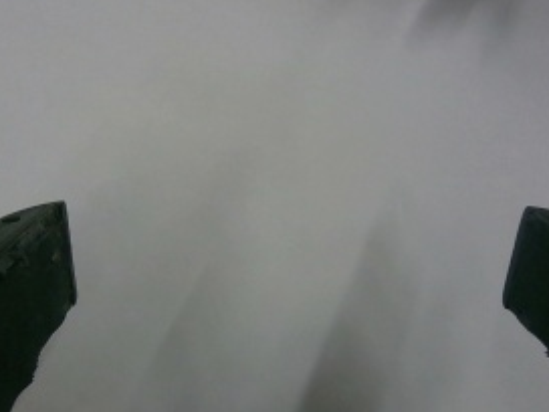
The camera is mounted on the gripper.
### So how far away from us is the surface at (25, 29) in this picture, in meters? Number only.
0.174

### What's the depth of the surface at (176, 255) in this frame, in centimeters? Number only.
13.9

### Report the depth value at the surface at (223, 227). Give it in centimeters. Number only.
14.5

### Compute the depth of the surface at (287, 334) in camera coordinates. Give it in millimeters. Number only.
132

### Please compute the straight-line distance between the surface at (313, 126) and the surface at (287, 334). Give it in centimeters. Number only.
7.9

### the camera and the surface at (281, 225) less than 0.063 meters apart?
No

